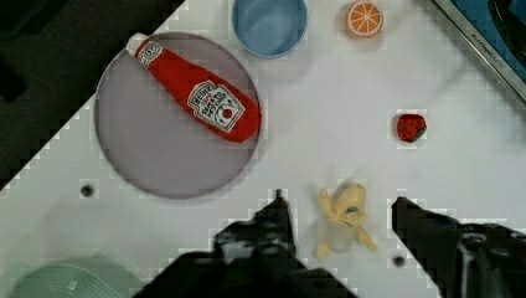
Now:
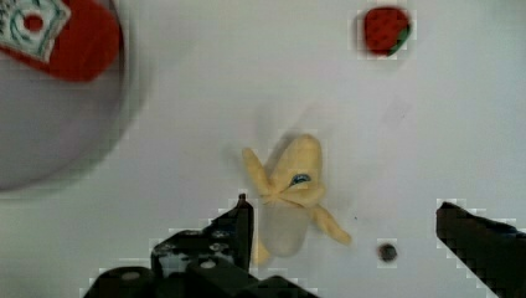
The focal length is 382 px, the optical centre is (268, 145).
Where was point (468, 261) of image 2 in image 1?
on the gripper
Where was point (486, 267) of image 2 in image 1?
on the gripper
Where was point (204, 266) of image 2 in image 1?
on the gripper
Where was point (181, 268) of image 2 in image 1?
on the gripper
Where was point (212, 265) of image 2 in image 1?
on the gripper
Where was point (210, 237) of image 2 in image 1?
on the gripper
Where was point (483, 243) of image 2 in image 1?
on the gripper
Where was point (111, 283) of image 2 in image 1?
on the gripper
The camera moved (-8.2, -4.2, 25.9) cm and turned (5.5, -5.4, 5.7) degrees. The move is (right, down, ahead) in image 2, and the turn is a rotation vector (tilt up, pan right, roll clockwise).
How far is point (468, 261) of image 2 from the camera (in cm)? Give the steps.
In image 1: it moves with the camera, so can't triangulate
Depth by eye ≈ 14.4 cm
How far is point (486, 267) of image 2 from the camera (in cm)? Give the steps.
In image 1: it moves with the camera, so can't triangulate
Depth by eye ≈ 13.4 cm
